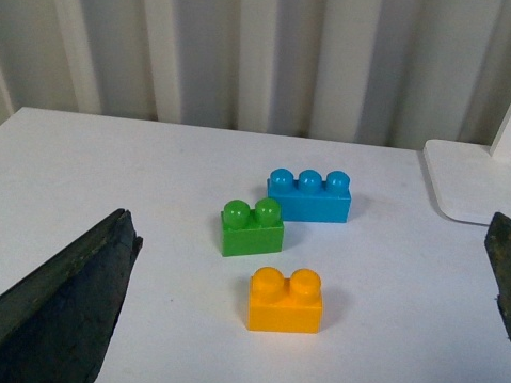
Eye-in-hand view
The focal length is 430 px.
the small yellow plastic two-stud block est. width:
63 mm
